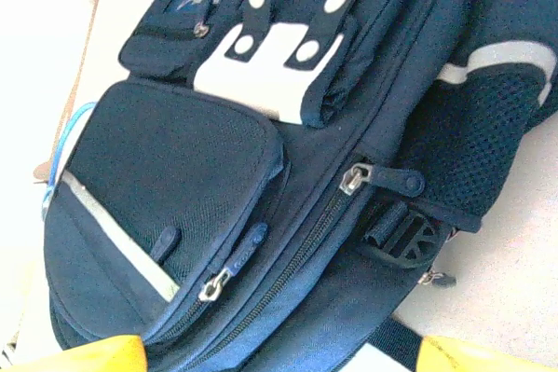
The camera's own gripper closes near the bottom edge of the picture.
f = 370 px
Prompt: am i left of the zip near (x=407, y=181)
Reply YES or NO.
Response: YES

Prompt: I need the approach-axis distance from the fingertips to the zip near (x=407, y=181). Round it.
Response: around 10 cm

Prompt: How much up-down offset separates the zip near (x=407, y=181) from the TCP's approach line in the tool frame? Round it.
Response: up by 1 cm

